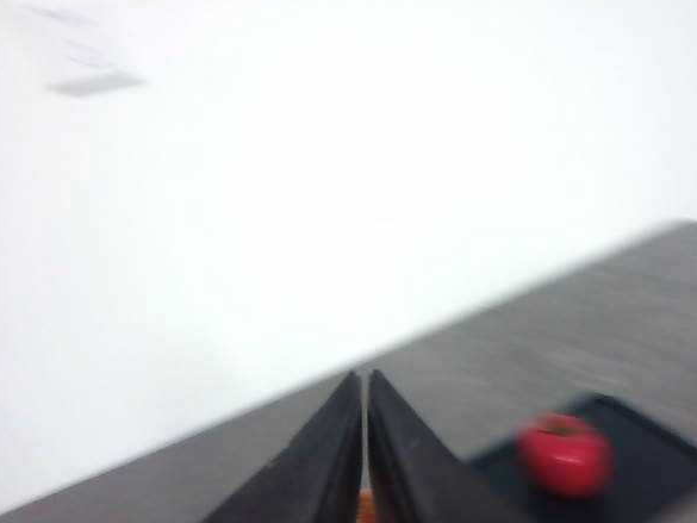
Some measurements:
Does point x=431, y=166 sit beyond the 60 centimeters mark from the camera? Answer yes or no.
Answer: Yes.
Which is the more distant of point x=41, y=352 and point x=359, y=219?
Answer: Point x=359, y=219 is the farther one.
please estimate depth for point x=641, y=82
Answer in centimeters.
Answer: 100.0 centimeters, roughly.
Between point x=450, y=110 and point x=5, y=250, what's the distance (centimeters)?
Answer: About 62.4 centimeters, straight-line.
What's the distance to point x=450, y=110 from the camera position (centimeters)?
Answer: Roughly 83.3 centimeters.
What's the distance to point x=5, y=250 from the camera position (centimeters)?
Answer: I'd say 62.5 centimeters.
